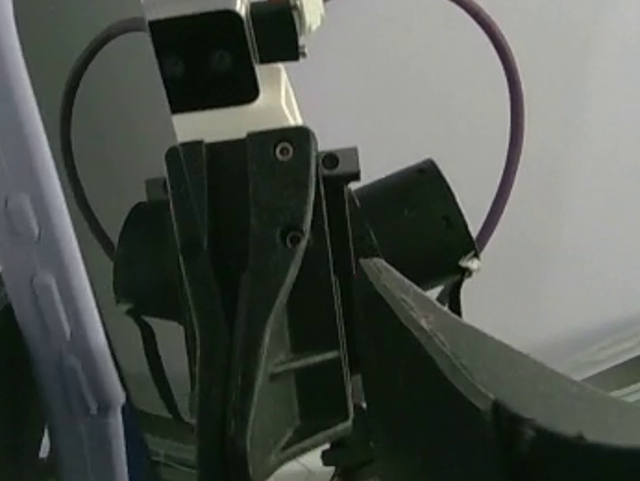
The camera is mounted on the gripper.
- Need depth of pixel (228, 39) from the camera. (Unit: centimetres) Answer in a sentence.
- Along the camera's viewing axis, pixel (228, 39) is 25.7 cm out.
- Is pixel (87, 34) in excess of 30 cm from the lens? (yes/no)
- No
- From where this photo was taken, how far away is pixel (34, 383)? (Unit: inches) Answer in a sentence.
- Relative to the camera, pixel (34, 383) sits at a depth of 4.8 in.
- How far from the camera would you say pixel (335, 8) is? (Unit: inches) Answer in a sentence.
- The z-distance from the camera to pixel (335, 8) is 33.0 in.
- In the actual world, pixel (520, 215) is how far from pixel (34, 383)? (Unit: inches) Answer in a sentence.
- Between pixel (520, 215) and pixel (34, 383), the distance is 33.6 in.
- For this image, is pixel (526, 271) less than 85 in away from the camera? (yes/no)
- Yes
